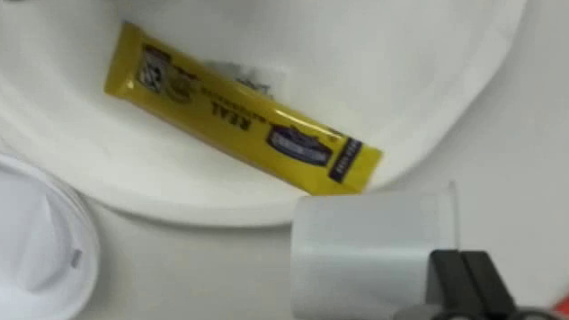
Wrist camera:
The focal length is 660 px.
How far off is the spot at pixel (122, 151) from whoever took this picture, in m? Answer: It's 0.270m away.
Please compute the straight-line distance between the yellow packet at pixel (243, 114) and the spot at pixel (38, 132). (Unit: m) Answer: About 0.079m.
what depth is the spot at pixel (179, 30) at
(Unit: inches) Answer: Maybe 10.1in.
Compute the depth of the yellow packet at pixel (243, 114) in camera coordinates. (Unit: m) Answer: Roughly 0.258m from the viewpoint.
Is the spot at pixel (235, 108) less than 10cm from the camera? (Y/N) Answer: N.
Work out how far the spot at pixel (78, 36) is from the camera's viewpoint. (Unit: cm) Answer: Maybe 26.0cm.
